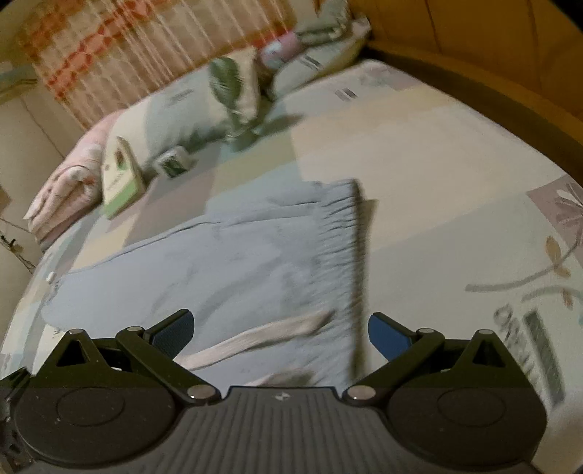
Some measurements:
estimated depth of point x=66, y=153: 201.9 cm.
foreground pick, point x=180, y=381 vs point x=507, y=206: Point x=180, y=381.
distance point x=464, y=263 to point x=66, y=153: 321.5 cm.
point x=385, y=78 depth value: 50.7 cm.
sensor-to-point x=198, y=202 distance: 46.8 cm.
